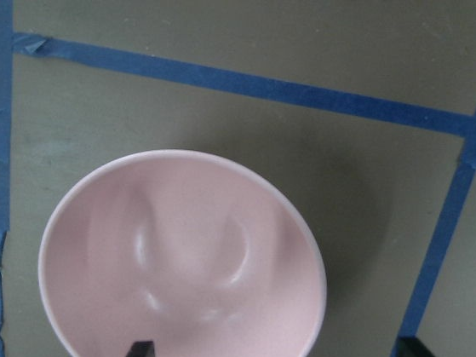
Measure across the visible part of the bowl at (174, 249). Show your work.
Actual size ≈ 11.8 cm
Edges: (39, 279), (324, 279)
Apparent size = 324 − 39 = 285 px
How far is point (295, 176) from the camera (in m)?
0.20
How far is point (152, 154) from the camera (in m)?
0.15
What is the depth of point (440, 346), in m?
0.22
